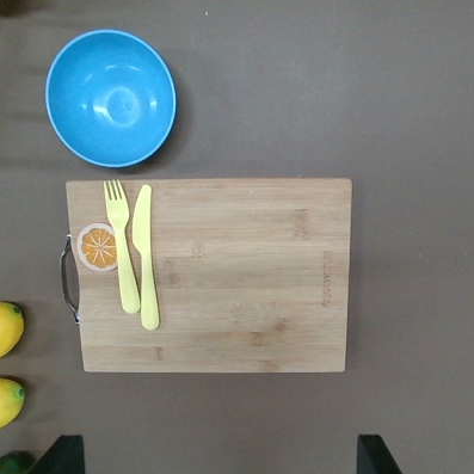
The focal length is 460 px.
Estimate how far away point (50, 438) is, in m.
0.617
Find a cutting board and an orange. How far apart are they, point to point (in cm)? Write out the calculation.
Cutting board: at (253, 252), depth ≈ 54.7 cm
Orange: at (97, 252), depth ≈ 54.5 cm
Difference across the image ≈ 18.5 cm
Depth difference = 54.7 - 54.5 = 0.2 cm
Distance = √(difference across the image² + depth difference²) = √(18.5² + 0.2²) = 18.5 cm
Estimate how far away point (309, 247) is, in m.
0.544
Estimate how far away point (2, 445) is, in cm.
62.0
